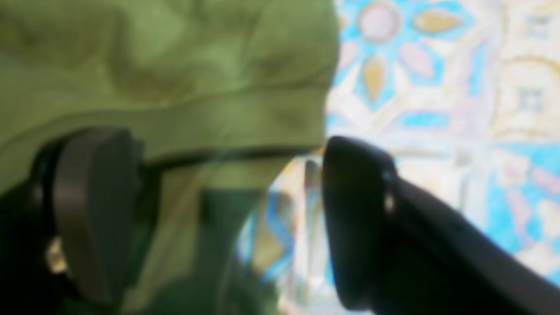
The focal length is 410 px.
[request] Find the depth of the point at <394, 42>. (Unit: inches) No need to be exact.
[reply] 7 inches.
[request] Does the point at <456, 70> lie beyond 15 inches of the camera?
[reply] No.
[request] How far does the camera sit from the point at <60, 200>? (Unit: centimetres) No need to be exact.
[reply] 8 centimetres.
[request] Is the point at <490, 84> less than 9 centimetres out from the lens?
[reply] No.
